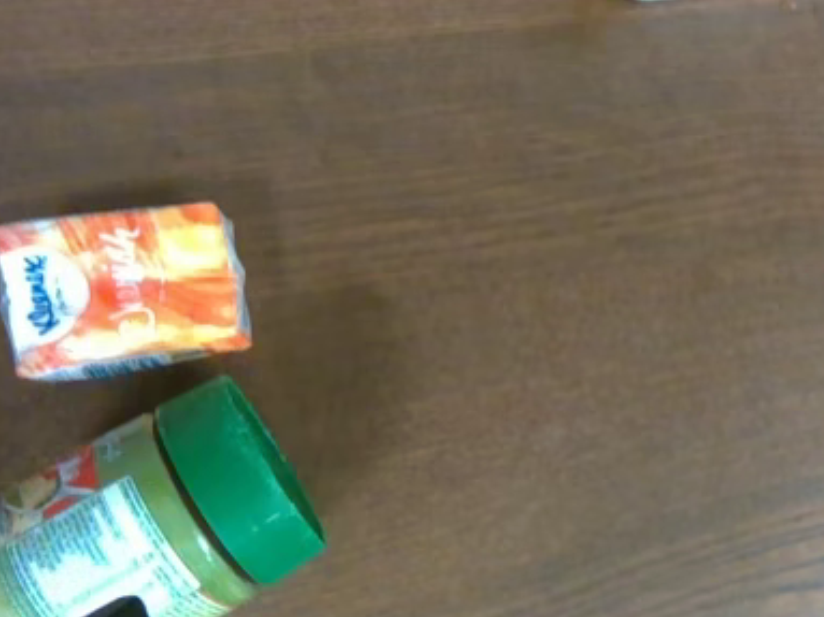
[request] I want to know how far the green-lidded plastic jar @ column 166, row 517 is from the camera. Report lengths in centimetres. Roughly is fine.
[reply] 19
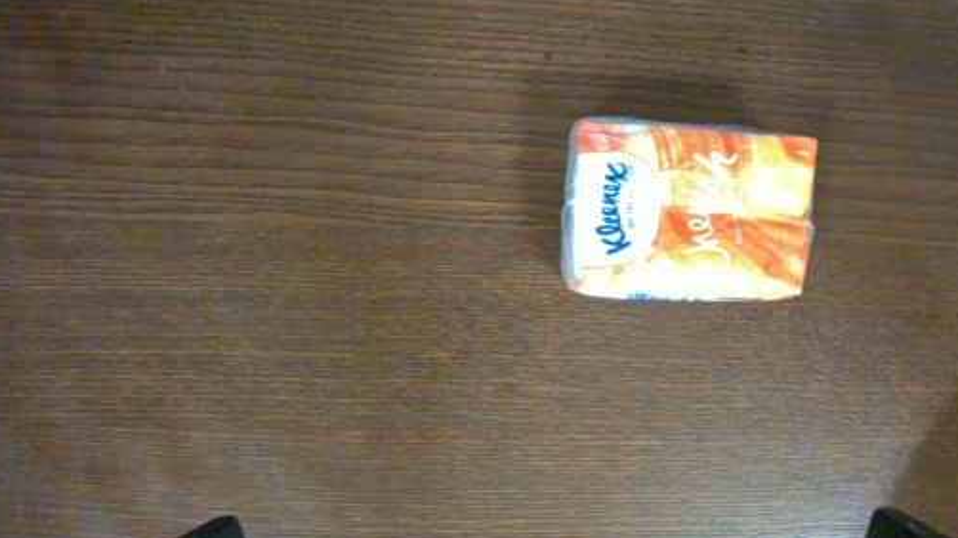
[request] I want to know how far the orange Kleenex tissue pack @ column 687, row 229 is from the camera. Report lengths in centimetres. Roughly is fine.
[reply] 19
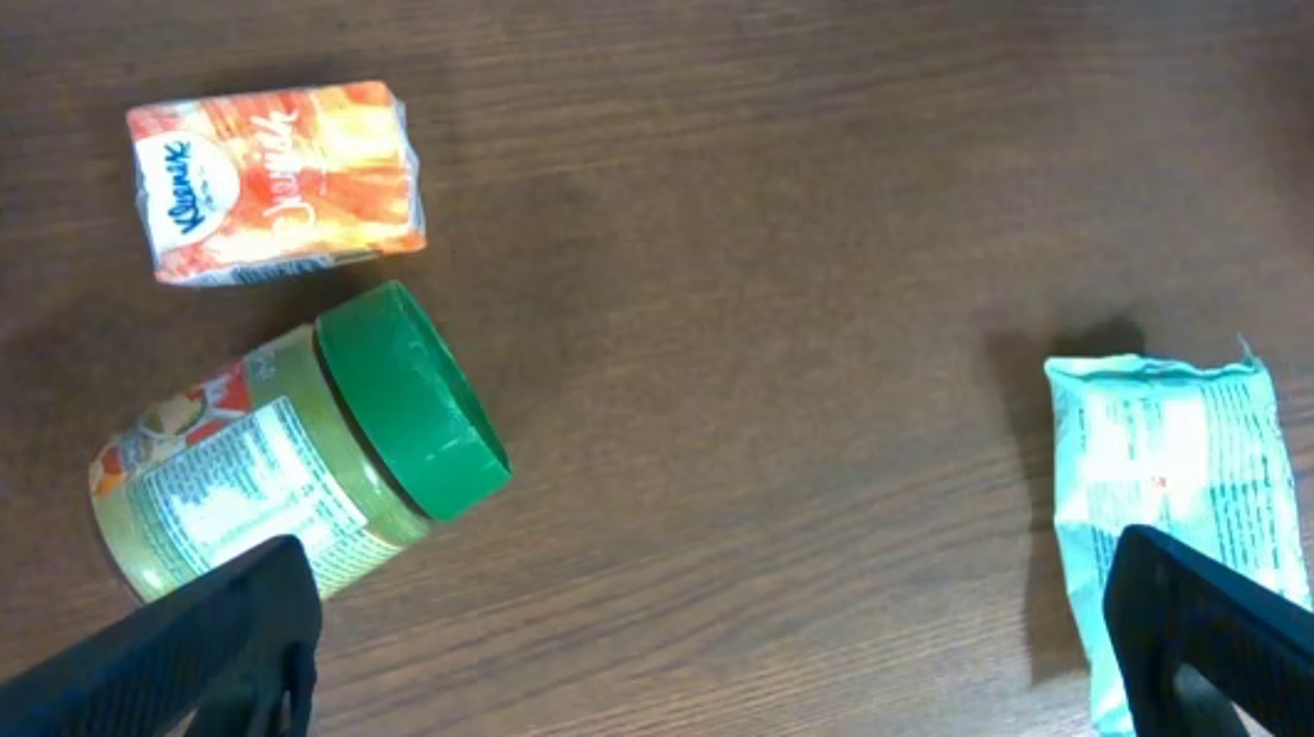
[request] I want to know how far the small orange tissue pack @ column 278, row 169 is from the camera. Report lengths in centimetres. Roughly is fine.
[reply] 24
